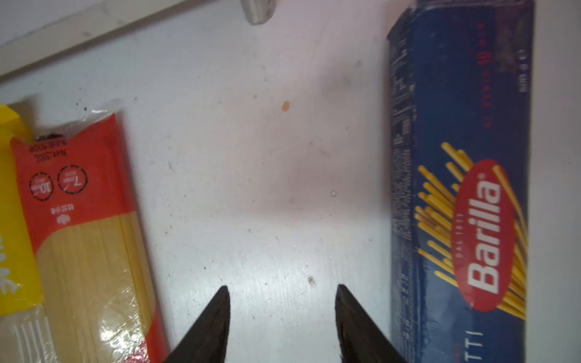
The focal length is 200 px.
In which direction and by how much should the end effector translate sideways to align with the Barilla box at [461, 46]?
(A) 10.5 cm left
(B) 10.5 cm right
B
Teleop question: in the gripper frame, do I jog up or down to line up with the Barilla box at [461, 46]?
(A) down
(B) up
B
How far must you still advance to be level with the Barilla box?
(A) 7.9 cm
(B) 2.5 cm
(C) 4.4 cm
A
